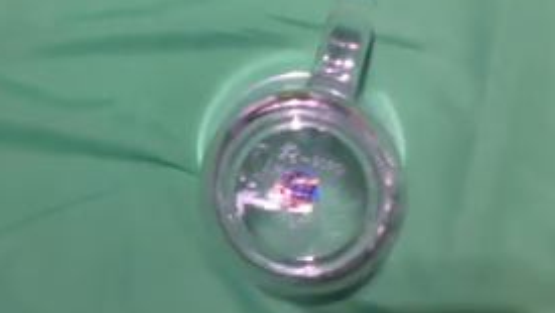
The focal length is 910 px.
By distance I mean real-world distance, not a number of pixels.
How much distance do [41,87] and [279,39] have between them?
4.70 inches

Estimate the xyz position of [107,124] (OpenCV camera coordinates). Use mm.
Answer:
(-83, -16, 442)

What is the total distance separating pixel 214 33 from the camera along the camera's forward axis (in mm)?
438

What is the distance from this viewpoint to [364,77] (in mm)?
437

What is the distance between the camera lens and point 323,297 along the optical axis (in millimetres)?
444

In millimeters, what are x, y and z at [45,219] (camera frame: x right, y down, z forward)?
(-115, 31, 446)

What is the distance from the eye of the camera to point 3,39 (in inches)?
17.37

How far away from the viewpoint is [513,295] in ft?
1.45

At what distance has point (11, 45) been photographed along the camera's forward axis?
0.44 metres

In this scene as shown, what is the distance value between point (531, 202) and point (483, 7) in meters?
0.09

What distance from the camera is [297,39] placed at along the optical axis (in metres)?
0.44

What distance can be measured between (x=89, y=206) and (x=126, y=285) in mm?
43

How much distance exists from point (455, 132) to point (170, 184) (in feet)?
0.45

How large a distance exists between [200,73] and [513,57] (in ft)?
0.48

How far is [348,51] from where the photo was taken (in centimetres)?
43.4

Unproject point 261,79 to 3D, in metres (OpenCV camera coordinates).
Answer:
(-0.008, -0.037, 0.439)

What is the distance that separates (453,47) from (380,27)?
0.04 m

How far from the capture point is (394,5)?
43.5 cm
